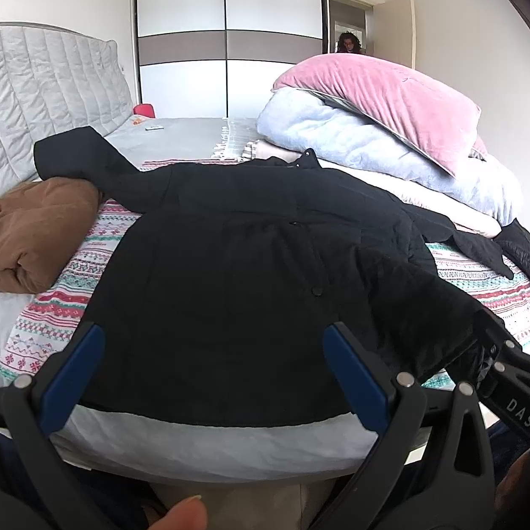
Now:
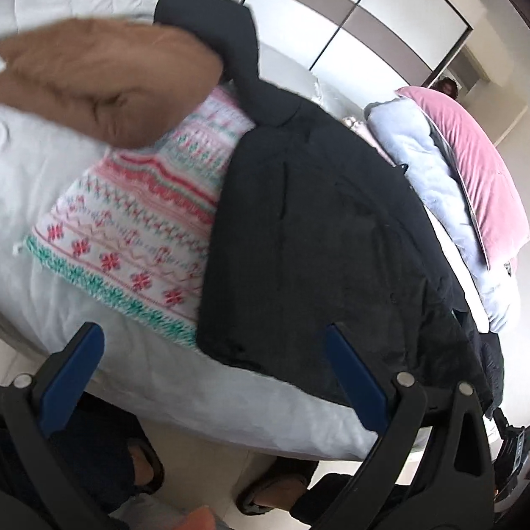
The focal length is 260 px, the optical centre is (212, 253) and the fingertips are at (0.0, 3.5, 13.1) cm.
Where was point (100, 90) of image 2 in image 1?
[7, 263]
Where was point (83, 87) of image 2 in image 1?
out of view
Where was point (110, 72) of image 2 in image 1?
[7, 247]
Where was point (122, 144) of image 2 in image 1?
[38, 290]
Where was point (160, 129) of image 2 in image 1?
[56, 268]
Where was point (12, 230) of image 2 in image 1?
out of view
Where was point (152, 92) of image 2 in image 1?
[29, 251]
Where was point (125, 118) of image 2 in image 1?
[29, 274]
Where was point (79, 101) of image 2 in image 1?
[4, 273]
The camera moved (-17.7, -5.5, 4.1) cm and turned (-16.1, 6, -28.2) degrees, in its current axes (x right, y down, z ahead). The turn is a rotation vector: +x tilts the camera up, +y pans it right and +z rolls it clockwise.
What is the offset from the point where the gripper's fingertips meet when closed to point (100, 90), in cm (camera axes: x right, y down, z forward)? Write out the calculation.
Same point in image 1: (7, 263)
Lens distortion: too large to triangulate
Depth by eye ≈ 20.3 cm
Right of the camera ≈ -11.1 cm
Down from the camera ≈ -16.2 cm
Offset = (right, down, depth) − fingertips = (-11.1, -16.2, 20.3) − (0.0, 3.5, 13.1) = (-11.1, -19.7, 7.2) cm
Between the fingers? no
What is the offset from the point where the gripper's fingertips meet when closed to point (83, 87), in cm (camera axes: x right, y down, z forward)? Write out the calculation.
Same point in image 1: out of view, so can't triangulate
Depth by eye ≈ 19.9 cm
Right of the camera ≈ -13.1 cm
Down from the camera ≈ -16.8 cm
Offset = (right, down, depth) − fingertips = (-13.1, -16.8, 19.9) − (0.0, 3.5, 13.1) = (-13.1, -20.3, 6.8) cm
Between the fingers? no
